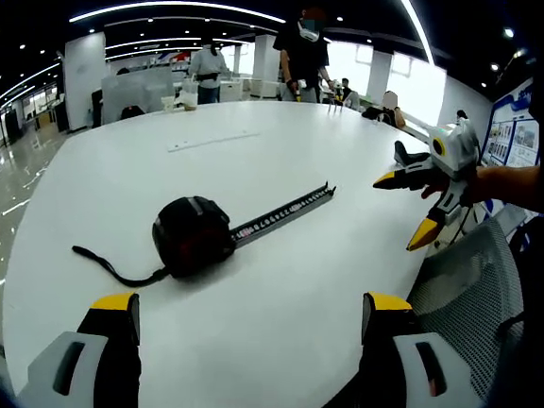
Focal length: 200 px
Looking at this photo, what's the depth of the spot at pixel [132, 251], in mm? 222 mm
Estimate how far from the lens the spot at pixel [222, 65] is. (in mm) 2426 mm
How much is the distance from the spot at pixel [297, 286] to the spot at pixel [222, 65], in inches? 125.9 in
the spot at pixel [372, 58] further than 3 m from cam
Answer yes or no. yes
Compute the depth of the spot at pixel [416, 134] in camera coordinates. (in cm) 239.0 cm
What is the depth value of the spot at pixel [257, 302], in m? 0.205 m
